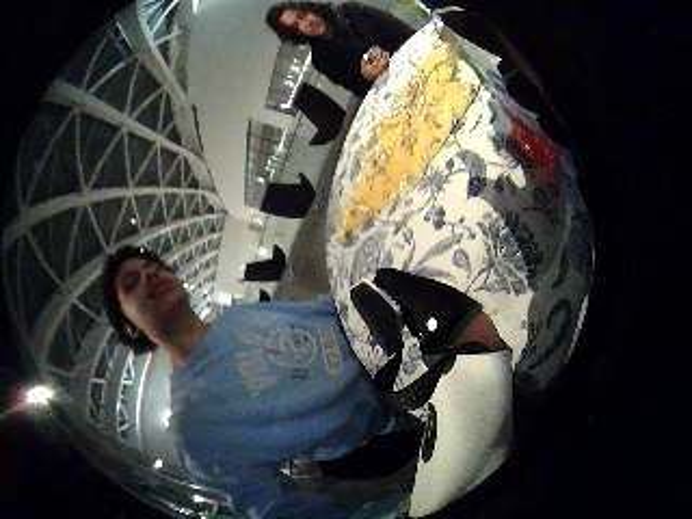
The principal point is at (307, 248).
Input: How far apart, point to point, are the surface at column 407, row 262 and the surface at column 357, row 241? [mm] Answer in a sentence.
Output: The segment joining the surface at column 407, row 262 and the surface at column 357, row 241 has a length of 147 mm.
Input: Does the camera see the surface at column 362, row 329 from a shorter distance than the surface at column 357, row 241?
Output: yes
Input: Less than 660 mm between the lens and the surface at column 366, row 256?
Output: yes
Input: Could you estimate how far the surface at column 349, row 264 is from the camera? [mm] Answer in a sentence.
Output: Seen from the camera, the surface at column 349, row 264 lies at a depth of 356 mm.
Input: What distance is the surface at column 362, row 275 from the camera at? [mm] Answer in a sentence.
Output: The range from the camera to the surface at column 362, row 275 is 302 mm.
